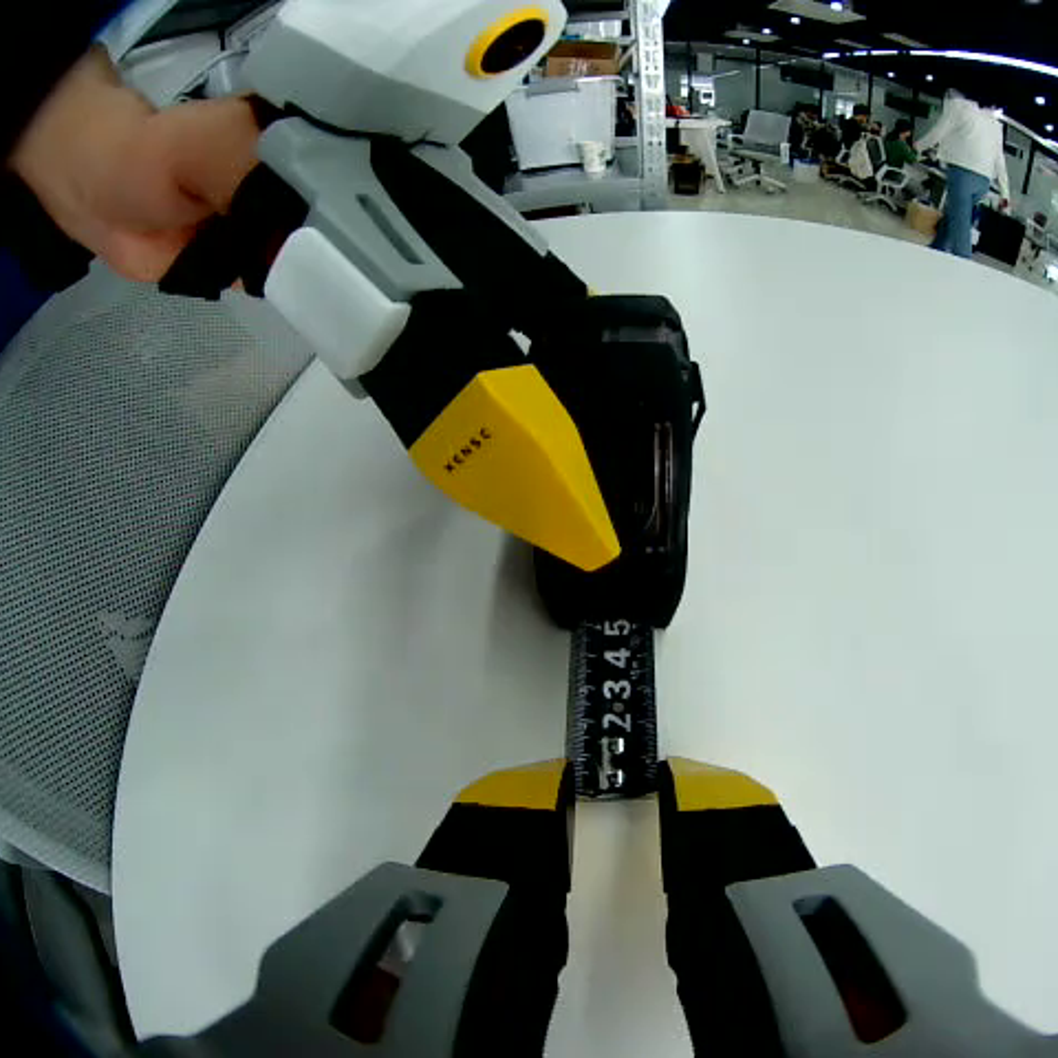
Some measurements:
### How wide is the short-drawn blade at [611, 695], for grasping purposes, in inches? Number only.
0.9

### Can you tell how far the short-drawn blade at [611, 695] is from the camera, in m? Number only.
0.118

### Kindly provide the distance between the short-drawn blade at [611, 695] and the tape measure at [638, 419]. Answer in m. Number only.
0.071

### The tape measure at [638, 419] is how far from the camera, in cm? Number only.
11.2

